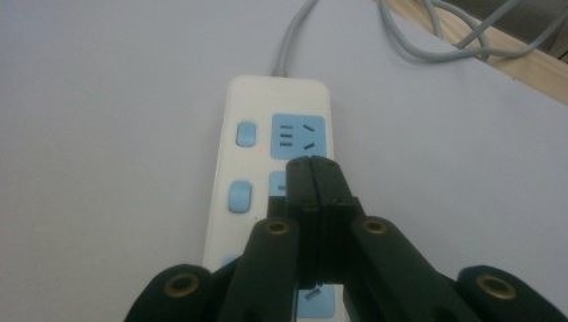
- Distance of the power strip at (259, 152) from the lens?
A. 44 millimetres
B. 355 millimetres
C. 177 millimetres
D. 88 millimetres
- C. 177 millimetres
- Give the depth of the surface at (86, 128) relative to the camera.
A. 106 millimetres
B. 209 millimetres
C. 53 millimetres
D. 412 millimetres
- B. 209 millimetres
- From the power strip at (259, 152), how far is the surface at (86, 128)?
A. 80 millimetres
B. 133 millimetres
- B. 133 millimetres
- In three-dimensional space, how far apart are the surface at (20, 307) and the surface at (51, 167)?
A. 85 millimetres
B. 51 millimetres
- A. 85 millimetres
